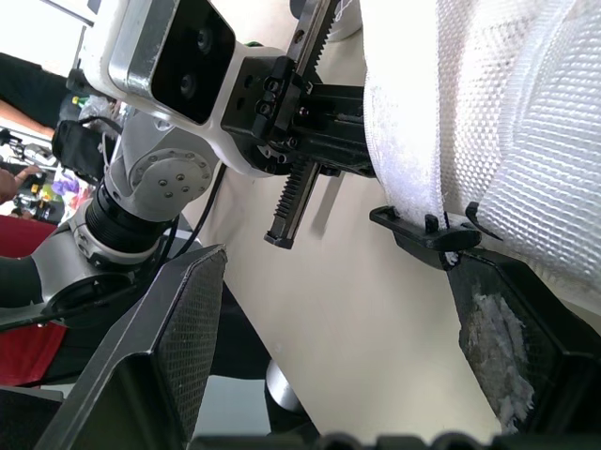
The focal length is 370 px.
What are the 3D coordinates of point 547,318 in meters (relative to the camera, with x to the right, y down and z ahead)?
(0.043, 0.016, 0.064)

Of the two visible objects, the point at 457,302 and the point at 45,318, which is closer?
the point at 457,302

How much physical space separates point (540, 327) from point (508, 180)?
0.029 m

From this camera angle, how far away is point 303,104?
0.511ft

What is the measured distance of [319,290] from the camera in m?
0.195

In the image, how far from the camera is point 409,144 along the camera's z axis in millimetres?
90

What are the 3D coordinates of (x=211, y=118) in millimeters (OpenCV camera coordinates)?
(-39, -46, 156)

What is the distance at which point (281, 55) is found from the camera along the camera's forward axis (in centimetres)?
14.7

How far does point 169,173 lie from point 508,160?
20.4 cm

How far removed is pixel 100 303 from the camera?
0.907ft

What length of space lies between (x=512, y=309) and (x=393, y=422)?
96mm

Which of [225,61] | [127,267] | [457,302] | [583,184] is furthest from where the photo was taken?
[127,267]

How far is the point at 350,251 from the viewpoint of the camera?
0.591 ft

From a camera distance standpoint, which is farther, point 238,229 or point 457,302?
point 238,229

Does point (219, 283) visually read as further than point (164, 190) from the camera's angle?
No

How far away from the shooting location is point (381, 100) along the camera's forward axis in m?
0.095

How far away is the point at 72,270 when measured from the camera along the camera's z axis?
0.886 ft

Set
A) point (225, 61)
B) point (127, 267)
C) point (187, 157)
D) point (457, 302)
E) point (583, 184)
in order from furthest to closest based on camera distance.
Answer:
point (127, 267) → point (187, 157) → point (225, 61) → point (457, 302) → point (583, 184)

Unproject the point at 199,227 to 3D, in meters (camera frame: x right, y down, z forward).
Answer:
(-0.089, 0.000, 0.320)

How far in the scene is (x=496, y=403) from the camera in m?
0.074

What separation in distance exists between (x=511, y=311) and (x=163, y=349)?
0.209ft

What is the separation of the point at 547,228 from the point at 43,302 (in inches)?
12.11

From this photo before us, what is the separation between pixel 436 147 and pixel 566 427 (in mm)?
59
